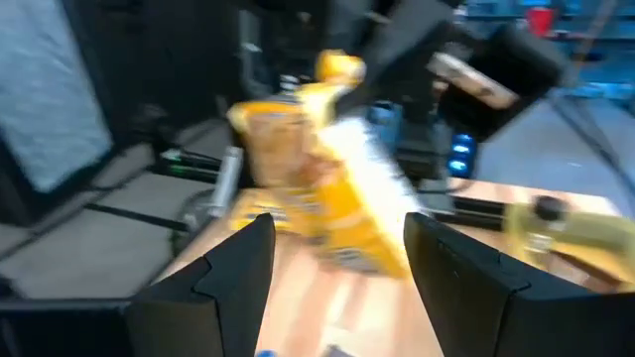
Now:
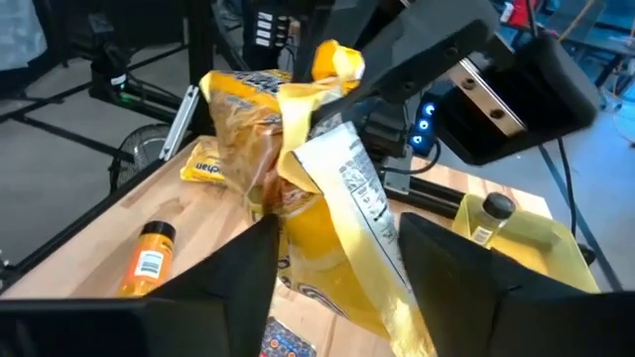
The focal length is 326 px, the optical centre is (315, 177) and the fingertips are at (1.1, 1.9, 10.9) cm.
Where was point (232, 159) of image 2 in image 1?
[272, 161]
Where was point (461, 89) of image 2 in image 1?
[449, 79]
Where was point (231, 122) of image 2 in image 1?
[266, 130]
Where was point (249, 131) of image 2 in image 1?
[283, 133]
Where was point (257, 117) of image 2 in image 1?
[287, 119]
